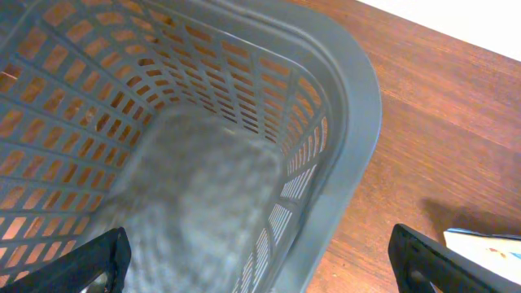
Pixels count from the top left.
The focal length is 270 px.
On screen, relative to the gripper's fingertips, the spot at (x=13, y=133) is higher.
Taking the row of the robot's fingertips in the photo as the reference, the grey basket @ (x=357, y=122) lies above it.
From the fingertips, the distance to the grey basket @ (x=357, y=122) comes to 8 cm.
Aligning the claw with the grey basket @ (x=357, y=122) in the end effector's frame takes 5 cm right and 2 cm up.
